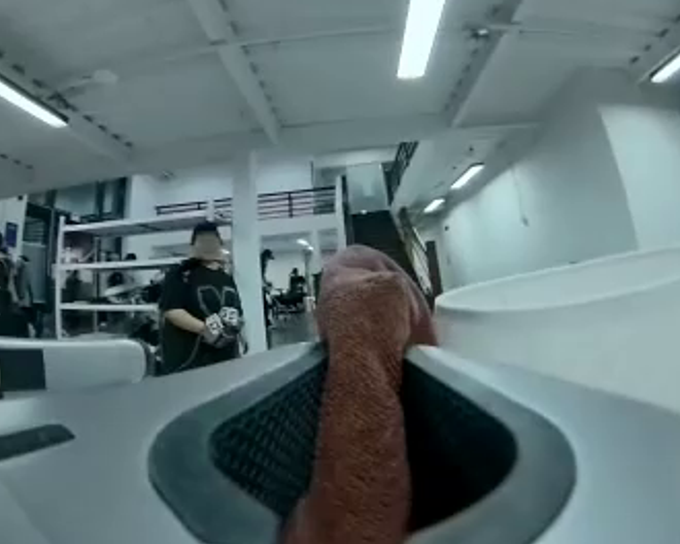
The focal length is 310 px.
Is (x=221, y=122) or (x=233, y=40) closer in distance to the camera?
(x=233, y=40)

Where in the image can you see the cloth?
(353, 460)

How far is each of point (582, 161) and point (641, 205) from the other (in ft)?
2.533

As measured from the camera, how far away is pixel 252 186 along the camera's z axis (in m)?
3.245

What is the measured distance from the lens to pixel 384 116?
3135mm

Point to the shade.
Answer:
(610,295)

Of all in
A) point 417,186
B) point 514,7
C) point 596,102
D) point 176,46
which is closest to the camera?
point 514,7

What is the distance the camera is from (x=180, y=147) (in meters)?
3.283

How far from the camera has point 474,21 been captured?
168.4 centimetres

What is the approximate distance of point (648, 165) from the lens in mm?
2046

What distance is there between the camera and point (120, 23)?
4.783ft

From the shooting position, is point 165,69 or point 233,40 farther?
point 165,69

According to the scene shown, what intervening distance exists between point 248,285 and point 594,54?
4158 mm

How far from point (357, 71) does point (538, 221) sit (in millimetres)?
2956

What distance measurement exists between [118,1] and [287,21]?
115.2cm

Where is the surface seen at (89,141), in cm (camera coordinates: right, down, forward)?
(-265.3, -120.2, 260.0)

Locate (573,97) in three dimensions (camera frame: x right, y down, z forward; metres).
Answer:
(2.444, -1.692, 2.366)

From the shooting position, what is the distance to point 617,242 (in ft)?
7.618

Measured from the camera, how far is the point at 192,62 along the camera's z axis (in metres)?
2.000
